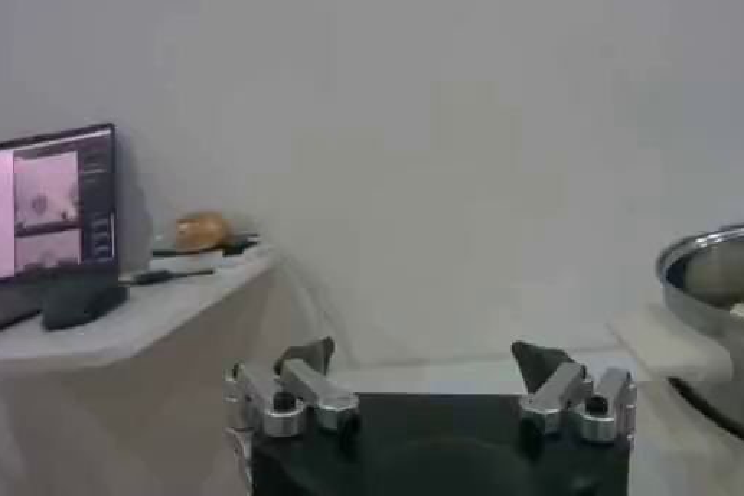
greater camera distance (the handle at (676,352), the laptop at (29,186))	laptop
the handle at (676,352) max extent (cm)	7.1
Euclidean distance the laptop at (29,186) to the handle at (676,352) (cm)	96.5
